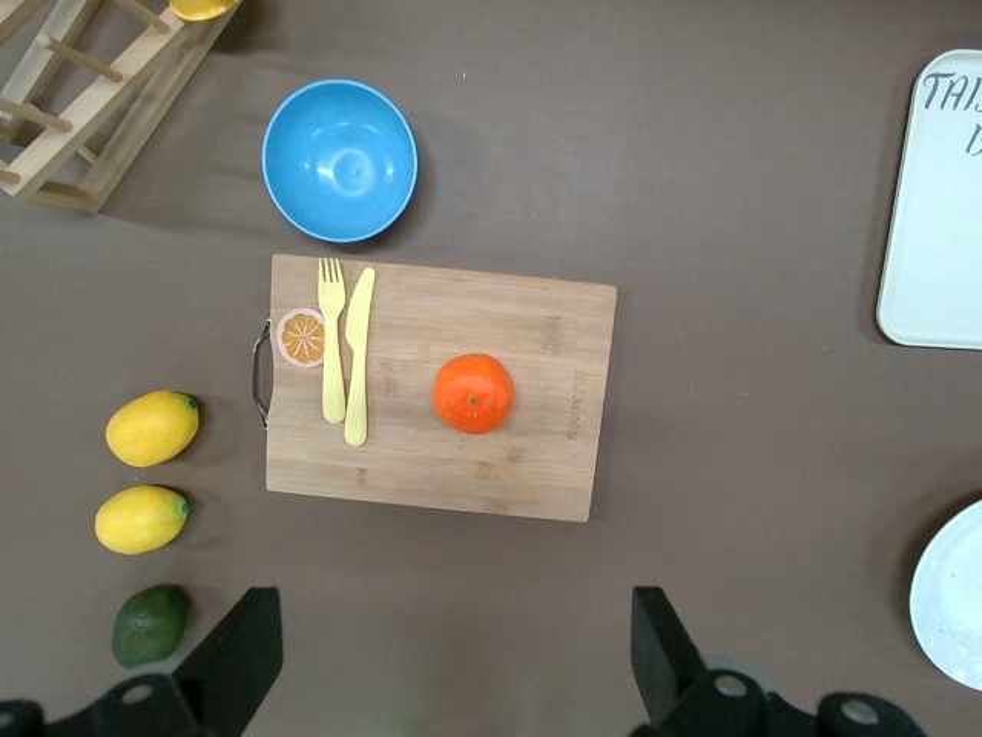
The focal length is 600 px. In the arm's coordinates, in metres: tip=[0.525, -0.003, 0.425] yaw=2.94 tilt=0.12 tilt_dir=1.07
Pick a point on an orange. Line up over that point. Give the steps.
Orange: pixel (476, 390)
Going straight down, the gripper lands at: (499, 353)
Offset right in the picture ~ -0.020 m
Offset up in the picture ~ -0.022 m
Picture right, in the arm's axes = (cos(yaw), sin(yaw)) = (cos(2.94), sin(2.94)) = (-0.980, 0.200)
Picture up, in the arm's axes = (-sin(yaw), cos(yaw)) = (-0.200, -0.980)
Move = offset right * picture right + offset up * picture up = -0.020 * (-0.980, 0.200) + (-0.022) * (-0.200, -0.980) = (0.024, 0.018) m
New position = tip + move = (0.525, -0.003) + (0.024, 0.018) = (0.549, 0.015) m
Distance to move = sqrt(0.024**2 + 0.018**2) = 0.030 m
Already lined up (within 0.02 m)? 0.030 >= 0.02, so no
